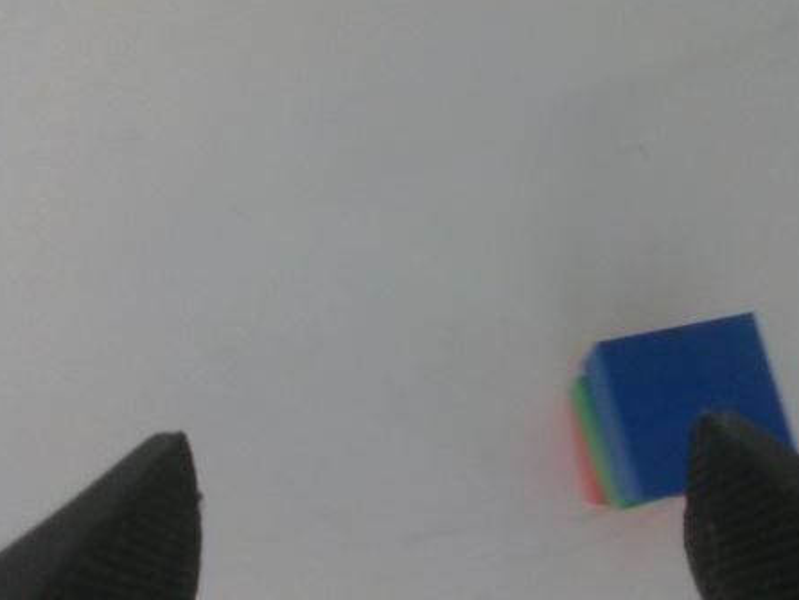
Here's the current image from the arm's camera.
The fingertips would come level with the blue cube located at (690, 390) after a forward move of twelve centimetres.
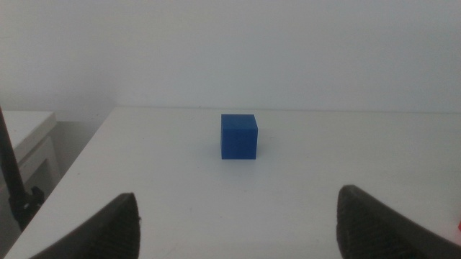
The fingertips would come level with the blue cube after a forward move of thirty-four centimetres.
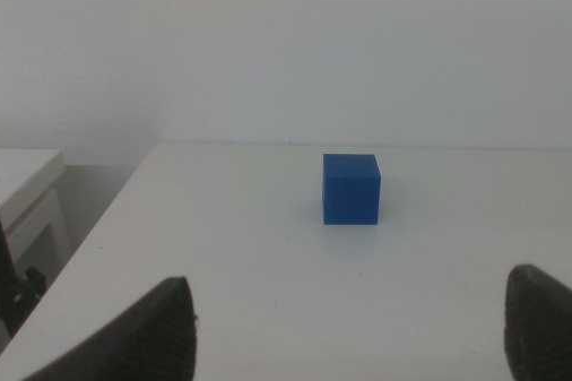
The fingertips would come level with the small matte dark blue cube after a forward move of thirty-three centimetres.
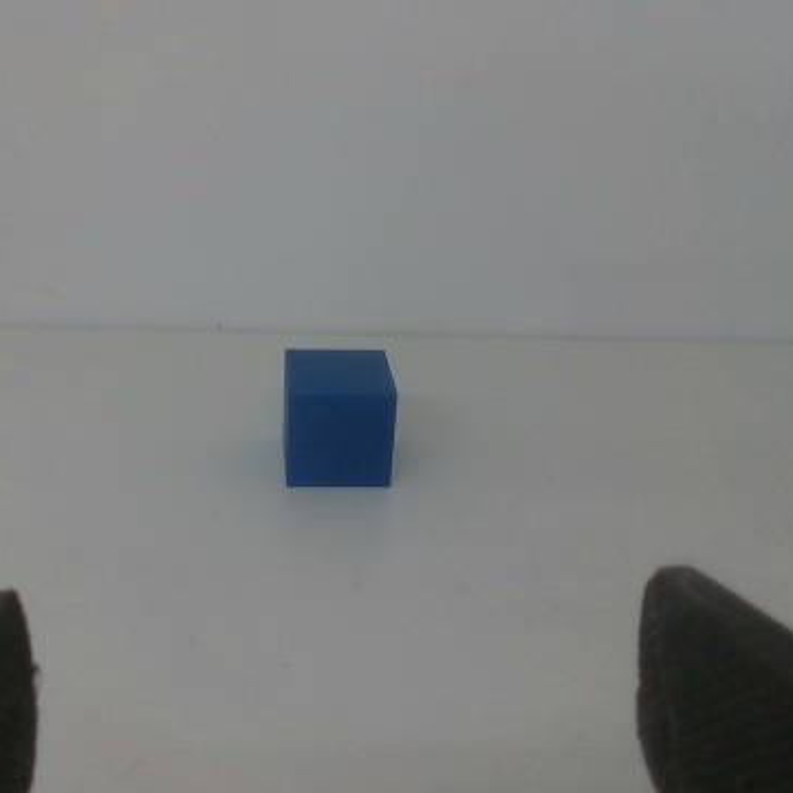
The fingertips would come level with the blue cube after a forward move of thirty-three centimetres.
